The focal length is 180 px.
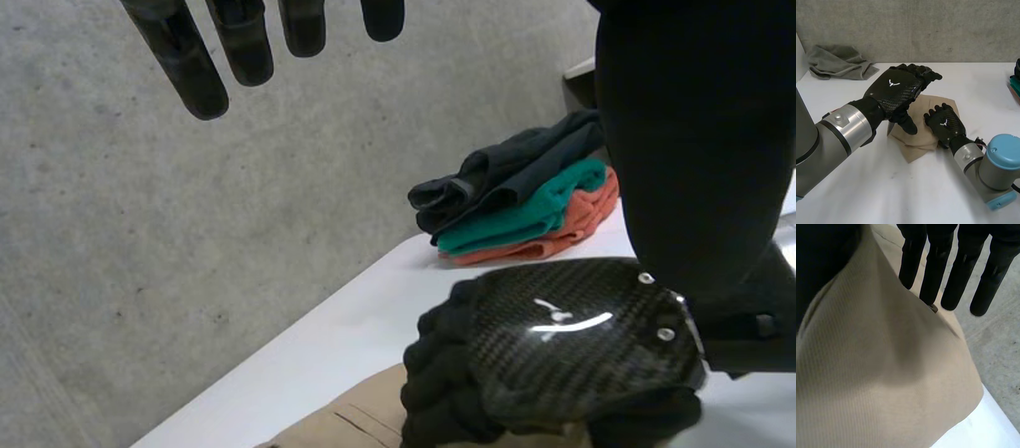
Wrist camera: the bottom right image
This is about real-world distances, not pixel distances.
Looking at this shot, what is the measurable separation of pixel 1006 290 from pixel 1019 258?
0.373 feet

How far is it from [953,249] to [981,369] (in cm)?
46.9

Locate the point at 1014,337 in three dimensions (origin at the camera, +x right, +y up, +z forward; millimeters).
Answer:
(326, -5, 553)

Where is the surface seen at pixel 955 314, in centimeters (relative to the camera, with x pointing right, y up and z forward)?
(17.3, 7.7, 66.2)

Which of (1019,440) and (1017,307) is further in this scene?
(1017,307)

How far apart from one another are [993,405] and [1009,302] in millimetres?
324

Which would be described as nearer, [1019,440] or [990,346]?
[1019,440]

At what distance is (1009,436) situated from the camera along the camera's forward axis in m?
0.391

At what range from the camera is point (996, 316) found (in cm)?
59.0

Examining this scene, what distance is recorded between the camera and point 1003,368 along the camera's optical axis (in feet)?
1.818

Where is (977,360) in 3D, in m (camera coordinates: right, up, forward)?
(0.228, -0.080, 0.596)

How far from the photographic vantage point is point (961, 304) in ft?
2.160

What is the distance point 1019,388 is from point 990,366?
97 millimetres

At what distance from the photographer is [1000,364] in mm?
559

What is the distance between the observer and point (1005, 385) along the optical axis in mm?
543

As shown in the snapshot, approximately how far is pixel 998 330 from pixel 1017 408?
0.233 meters

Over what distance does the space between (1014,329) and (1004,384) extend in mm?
170

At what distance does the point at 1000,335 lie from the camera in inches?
22.57

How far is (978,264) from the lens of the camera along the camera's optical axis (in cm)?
65.1

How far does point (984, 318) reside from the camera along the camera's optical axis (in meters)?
0.609
